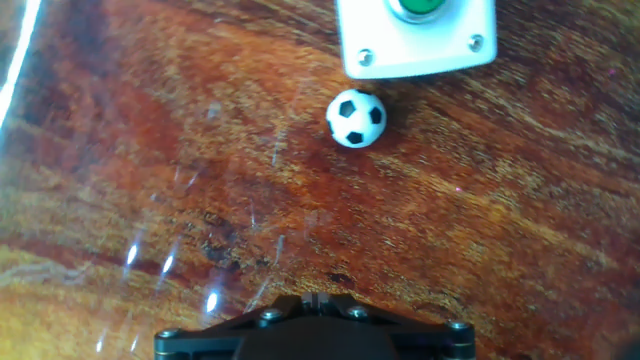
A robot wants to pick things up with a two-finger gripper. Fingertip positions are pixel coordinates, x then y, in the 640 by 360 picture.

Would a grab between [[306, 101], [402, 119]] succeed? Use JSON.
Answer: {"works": true}

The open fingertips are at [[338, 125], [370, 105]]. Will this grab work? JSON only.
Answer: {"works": false, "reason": "too_narrow"}

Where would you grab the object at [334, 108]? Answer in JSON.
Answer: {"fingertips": [[316, 138], [393, 91]]}

